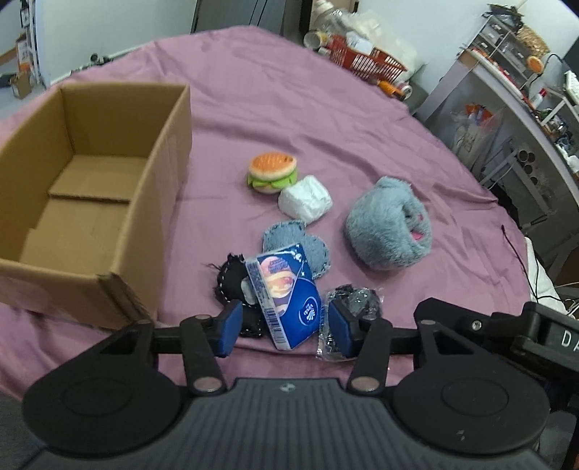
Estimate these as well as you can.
Length of the blue printed tissue packet (longest side)? Use a full sentence.
=> The actual length of the blue printed tissue packet is close to 0.067 m.
From the camera's point of view, is the blue printed tissue packet or the mauve bedsheet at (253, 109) farther away? Use a full sentence.
=> Of the pair the mauve bedsheet and the blue printed tissue packet, the one farther out is the mauve bedsheet.
